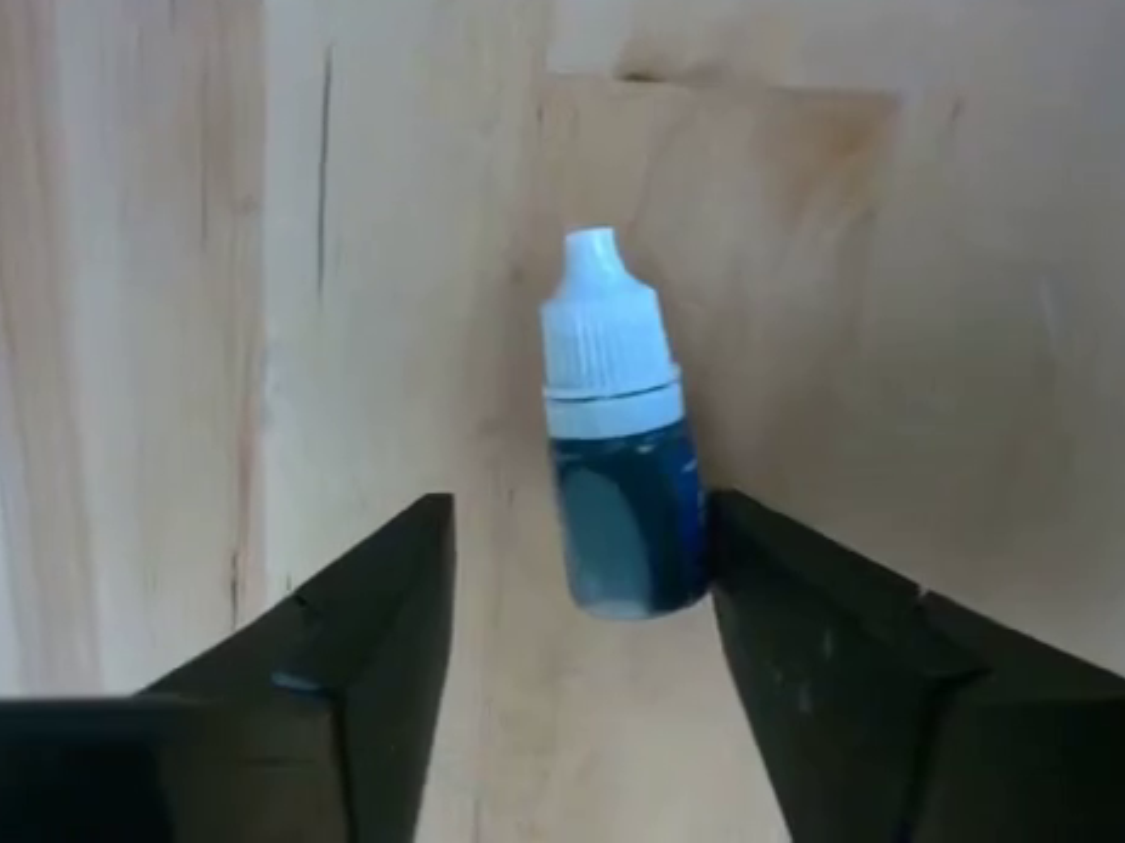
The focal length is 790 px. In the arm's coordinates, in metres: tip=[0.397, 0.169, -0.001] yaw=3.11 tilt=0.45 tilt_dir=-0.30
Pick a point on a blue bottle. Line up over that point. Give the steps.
Blue bottle: at (620, 450)
Spot straight below the gripper: (600, 538)
Error right in the image ≈ 0.006 m
Error up in the image ≈ 0.017 m
Image right, in the arm's axes = (cos(yaw), sin(yaw)) = (cos(3.11), sin(3.11)) = (-1.000, 0.032)
Image up, in the arm's axes = (-sin(yaw), cos(yaw)) = (-0.032, -1.000)
Move = error right × image right + error up × image up = 0.006 × (-1.000, 0.032) + 0.017 × (-0.032, -1.000) = (-0.007, -0.017) m
Goal = tip + move = (0.397, 0.169) + (-0.007, -0.017) = (0.390, 0.152) m
Length of the move = √((-0.007)² + (-0.017)²) = 0.018 m
Lined up to begin with (within 0.02 m)? 0.018 < 0.02, so yes
